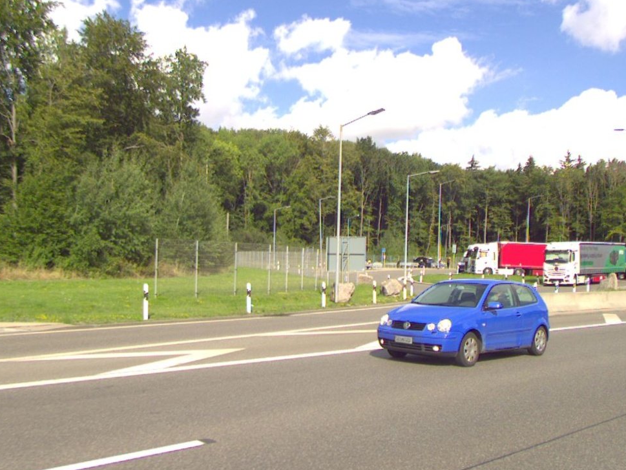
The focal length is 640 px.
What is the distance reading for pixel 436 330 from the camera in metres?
10.8

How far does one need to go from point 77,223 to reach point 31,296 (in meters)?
15.1

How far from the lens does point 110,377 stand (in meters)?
8.73

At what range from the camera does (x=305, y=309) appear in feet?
82.9

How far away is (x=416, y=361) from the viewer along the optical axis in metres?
11.0

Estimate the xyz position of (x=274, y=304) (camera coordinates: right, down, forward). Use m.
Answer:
(-1.61, 2.74, 26.34)

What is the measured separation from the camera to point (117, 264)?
38075 mm

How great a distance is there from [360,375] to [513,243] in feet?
237

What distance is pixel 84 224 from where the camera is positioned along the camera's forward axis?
37652 mm

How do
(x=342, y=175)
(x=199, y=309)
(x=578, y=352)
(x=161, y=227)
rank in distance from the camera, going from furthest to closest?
1. (x=161, y=227)
2. (x=342, y=175)
3. (x=199, y=309)
4. (x=578, y=352)

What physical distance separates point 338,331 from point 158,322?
5.73m

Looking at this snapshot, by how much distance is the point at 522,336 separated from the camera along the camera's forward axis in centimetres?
1193

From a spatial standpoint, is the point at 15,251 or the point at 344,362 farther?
the point at 15,251

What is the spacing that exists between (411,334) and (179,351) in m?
4.30

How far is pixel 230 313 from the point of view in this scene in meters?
21.9

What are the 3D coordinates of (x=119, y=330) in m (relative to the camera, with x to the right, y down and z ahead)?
(-4.92, 2.34, 15.82)

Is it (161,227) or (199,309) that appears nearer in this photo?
(199,309)

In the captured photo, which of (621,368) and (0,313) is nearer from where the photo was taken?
(621,368)

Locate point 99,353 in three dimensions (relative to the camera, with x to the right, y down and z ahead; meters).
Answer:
(-3.94, 2.09, 11.44)

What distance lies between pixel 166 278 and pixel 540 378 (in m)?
29.6

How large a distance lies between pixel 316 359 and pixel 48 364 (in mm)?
4467

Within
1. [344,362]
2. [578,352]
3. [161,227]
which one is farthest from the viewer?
[161,227]

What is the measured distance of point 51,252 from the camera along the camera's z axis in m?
35.7
